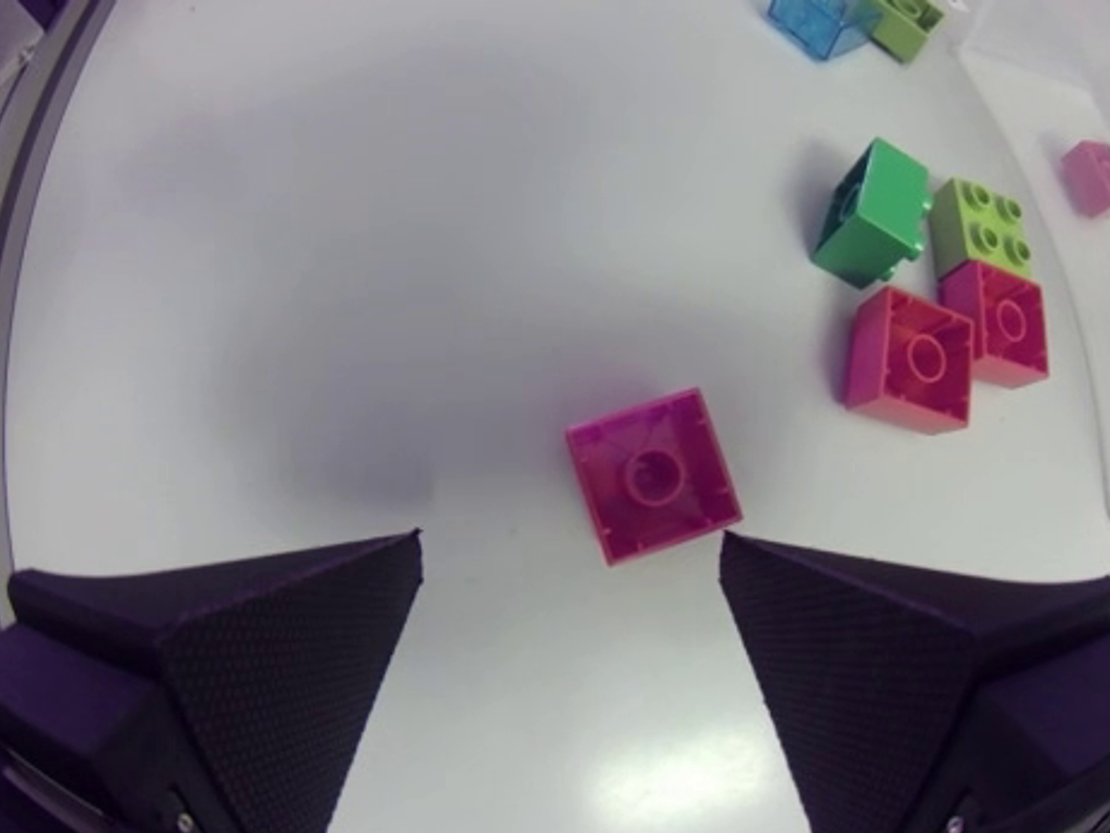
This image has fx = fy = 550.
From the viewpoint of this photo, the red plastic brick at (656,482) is 12.1 cm away.
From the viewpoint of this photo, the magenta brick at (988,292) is 13.4 cm away.
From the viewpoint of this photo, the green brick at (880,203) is 12.1 cm away.
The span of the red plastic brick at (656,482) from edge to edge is 3.2 cm.
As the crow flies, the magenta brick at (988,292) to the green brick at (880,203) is 5.4 cm.
